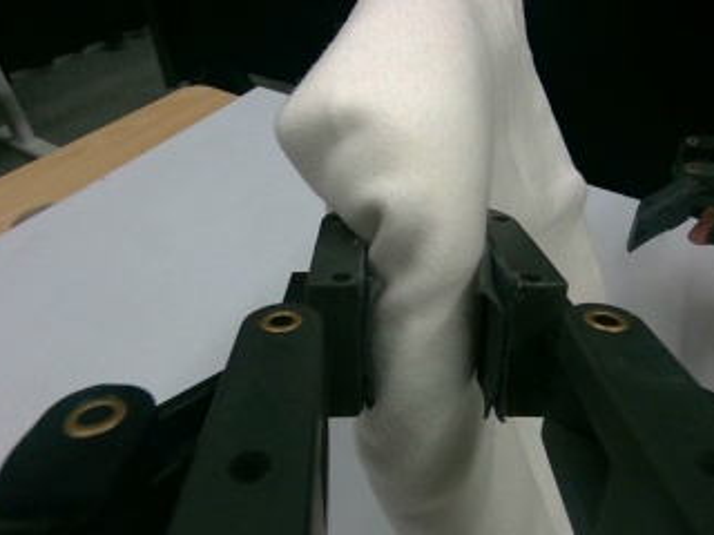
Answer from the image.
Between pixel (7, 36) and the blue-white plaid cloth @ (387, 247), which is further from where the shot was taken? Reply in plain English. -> No blue-white plaid cloth in view, so I can't say.
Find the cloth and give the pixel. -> (427, 224)
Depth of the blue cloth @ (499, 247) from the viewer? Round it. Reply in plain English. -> This photo doesn't show any blue cloth.
